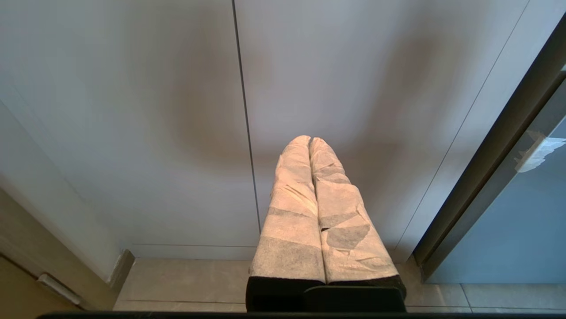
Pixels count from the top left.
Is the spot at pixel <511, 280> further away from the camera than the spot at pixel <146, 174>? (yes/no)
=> yes
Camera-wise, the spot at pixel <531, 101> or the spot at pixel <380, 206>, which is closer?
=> the spot at pixel <531, 101>
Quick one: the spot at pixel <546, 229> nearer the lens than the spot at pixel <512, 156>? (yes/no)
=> no
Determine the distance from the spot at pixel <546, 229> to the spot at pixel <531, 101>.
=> about 41.1 centimetres
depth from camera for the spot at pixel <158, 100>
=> about 58.4 centimetres
